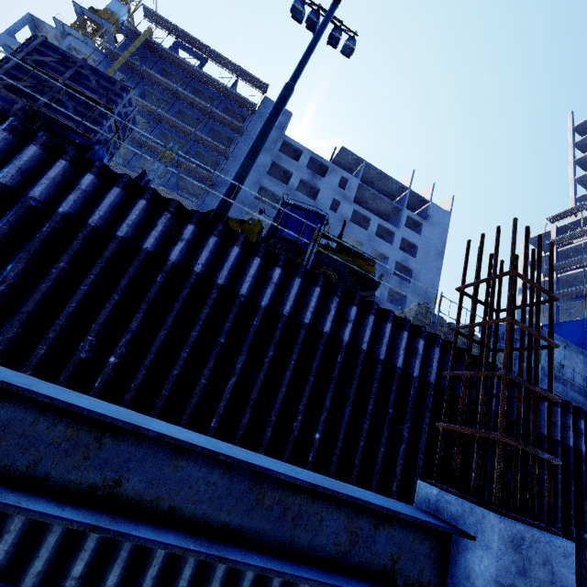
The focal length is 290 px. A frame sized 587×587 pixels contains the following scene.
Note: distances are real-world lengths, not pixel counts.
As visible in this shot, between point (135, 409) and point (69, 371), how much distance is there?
1.19 metres

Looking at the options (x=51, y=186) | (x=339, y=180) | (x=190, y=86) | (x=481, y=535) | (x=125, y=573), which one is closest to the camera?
(x=481, y=535)

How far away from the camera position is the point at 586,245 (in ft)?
120

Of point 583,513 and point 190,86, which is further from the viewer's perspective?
point 190,86

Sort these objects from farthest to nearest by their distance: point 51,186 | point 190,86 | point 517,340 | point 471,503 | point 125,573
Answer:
point 190,86, point 517,340, point 51,186, point 125,573, point 471,503

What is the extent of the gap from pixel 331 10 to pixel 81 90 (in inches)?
362

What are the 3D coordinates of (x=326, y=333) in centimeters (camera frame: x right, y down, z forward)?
(73, 87, 643)

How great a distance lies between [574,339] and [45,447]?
42.6m

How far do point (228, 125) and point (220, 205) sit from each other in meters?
33.2

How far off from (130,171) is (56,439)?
33166 millimetres

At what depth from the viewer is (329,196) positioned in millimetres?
38031

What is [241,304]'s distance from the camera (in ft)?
19.6

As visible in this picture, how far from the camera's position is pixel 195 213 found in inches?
240

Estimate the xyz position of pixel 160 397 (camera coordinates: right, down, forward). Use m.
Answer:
(-2.27, 1.79, 5.04)

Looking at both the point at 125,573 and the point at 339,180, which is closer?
the point at 125,573

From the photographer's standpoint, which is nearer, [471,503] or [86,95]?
[471,503]

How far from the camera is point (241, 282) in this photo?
20.0 feet

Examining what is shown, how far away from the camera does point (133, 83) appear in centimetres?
3244

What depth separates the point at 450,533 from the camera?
1.59 metres

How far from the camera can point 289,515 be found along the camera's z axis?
4.85 ft

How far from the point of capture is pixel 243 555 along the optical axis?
1.29 metres

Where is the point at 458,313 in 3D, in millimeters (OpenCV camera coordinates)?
(1441, 173, 2568)

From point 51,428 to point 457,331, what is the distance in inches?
108
